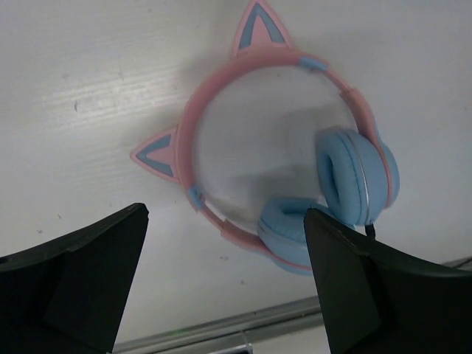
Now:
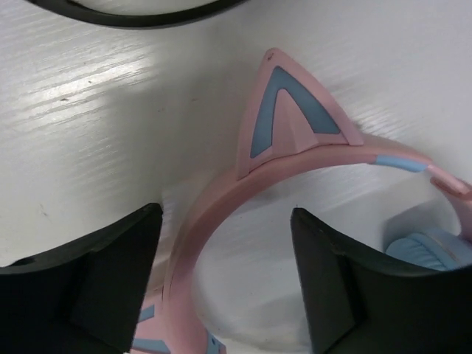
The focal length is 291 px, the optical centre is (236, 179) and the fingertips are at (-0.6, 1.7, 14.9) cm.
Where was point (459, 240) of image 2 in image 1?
[359, 134]
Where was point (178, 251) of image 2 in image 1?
[191, 102]
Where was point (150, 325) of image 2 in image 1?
[165, 151]
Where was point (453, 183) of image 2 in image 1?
[343, 84]
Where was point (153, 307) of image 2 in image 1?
[170, 136]
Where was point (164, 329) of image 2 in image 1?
[174, 157]
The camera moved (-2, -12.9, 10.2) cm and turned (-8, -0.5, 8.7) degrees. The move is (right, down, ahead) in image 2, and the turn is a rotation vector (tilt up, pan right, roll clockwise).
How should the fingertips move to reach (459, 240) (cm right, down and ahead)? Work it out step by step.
Same point in image 1: (359, 134)
Lens distortion: small
With the camera's turn undone = (359, 134) rotated by (8, 0.5, -8.7) degrees = (355, 72)
Parallax in y = 72 − 240 = -168 px
Pixels from centre = 72 − 179 = -107 px
Depth = (focal length × move down − pixels from centre × move ahead) ÷ parallax = (291 × (-12.9) − (-107) × 10.2) ÷ (-168) = (-3753.9 − (-1091.4)) ÷ (-168) = -2662.5 ÷ (-168) = 15.8 cm
Right of the camera ≈ 12.3 cm
Down from the camera ≈ 3.4 cm
From the fingertips = (right, down, depth) − fingertips = (12.3, 3.4, 15.8) − (-0.6, 1.7, 14.9) = (12.9, 1.7, 0.9) cm
Between the fingers? no
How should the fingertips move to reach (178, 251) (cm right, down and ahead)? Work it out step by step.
Same point in image 1: (191, 102)
Lens distortion: small
With the camera's turn undone = (191, 102) rotated by (8, 0.5, -8.7) degrees = (177, 65)
Parallax in y = 65 − 251 = -186 px
Pixels from centre = 65 − 179 = -114 px
Depth = (focal length × move down − pixels from centre × move ahead) ÷ parallax = (291 × (-12.9) − (-114) × 10.2) ÷ (-186) = (-3753.9 − (-1162.8)) ÷ (-186) = -2591.1 ÷ (-186) = 13.9 cm
Right of the camera = (x − centre x) × depth ÷ focal length = (178 − 236) × 13.9 ÷ 291 = -2.8 cm
Down from the camera = (y − centre y) × depth ÷ focal length = (251 − 179) × 13.9 ÷ 291 = 3.4 cm
From the fingertips = (right, down, depth) − fingertips = (-2.8, 3.4, 13.9) − (-0.6, 1.7, 14.9) = (-2.2, 1.7, -1.0) cm
Between the fingers? maybe
